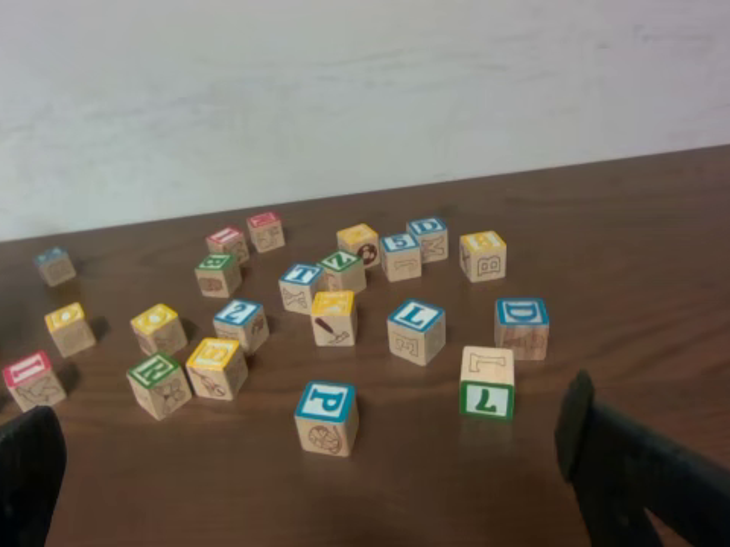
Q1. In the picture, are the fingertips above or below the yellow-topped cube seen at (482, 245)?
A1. below

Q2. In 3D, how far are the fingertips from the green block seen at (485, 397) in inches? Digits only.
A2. 8.9

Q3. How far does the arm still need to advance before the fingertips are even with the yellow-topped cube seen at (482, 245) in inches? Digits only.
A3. 12.3

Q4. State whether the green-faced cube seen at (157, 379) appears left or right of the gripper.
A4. left

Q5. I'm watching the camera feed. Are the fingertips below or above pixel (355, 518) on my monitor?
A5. above

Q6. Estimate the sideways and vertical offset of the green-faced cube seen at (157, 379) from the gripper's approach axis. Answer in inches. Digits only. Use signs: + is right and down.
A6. [-4.0, 5.2]

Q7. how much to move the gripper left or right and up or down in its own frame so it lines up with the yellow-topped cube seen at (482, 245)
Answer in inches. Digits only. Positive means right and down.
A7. [5.7, 3.1]

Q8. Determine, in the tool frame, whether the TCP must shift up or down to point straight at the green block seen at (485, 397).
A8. down

